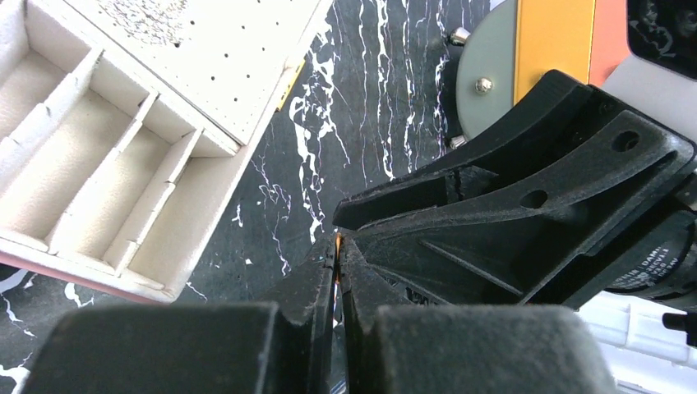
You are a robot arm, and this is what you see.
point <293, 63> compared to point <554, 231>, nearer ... point <554, 231>
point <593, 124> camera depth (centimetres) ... 14.5
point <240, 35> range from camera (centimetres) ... 14.5
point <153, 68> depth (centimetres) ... 11.8
